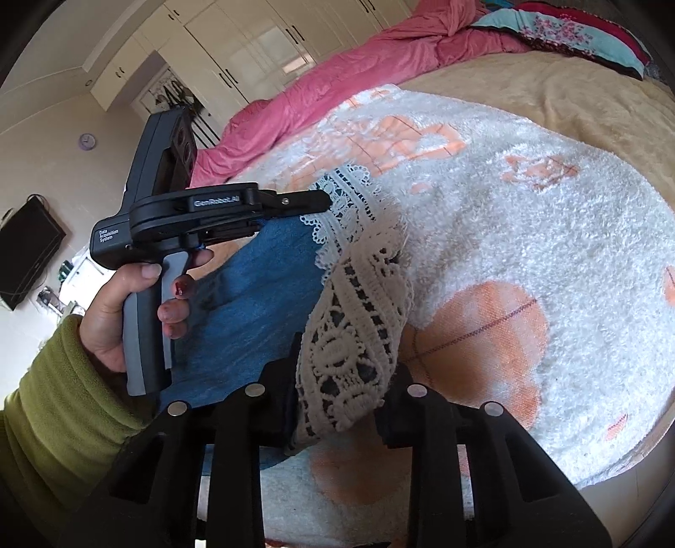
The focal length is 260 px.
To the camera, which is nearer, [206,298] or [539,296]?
[539,296]

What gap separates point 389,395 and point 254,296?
0.491ft

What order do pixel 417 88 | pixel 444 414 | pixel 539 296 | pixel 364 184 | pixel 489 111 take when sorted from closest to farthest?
pixel 444 414
pixel 539 296
pixel 364 184
pixel 489 111
pixel 417 88

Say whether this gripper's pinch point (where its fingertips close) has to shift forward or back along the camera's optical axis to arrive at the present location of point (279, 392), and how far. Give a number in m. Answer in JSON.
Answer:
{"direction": "back", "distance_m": 0.050}

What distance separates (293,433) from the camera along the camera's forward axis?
0.231 feet

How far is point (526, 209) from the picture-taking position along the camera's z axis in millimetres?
119

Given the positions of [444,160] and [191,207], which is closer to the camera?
[191,207]

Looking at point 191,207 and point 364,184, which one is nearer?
point 191,207

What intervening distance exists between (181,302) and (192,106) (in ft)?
11.696

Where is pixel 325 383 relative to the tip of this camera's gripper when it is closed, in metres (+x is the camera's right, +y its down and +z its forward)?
(-0.004, -0.004, -0.054)

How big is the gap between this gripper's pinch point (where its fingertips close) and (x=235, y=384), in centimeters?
8.2

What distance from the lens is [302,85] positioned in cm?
66.1

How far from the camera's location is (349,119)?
46.1 centimetres

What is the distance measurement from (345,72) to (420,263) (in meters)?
0.815

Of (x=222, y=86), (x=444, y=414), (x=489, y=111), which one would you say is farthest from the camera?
(x=222, y=86)

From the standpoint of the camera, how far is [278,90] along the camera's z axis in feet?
6.862

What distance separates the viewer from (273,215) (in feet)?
0.550

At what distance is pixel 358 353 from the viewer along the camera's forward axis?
7.8cm

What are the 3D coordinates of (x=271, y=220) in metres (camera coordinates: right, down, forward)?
(-0.055, -0.048, 0.212)

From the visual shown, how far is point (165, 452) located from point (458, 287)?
0.133 meters

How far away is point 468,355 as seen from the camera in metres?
0.097

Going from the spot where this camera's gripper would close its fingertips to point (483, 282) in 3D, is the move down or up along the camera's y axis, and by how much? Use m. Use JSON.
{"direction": "up", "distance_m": 0.034}

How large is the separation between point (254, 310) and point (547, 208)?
0.216m

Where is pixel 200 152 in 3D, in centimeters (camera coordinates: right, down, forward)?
(-49.8, -45.9, 77.7)

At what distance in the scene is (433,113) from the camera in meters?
0.273

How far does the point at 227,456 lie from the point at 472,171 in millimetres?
223

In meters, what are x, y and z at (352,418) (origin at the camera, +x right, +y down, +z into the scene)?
(0.005, 0.043, 0.071)
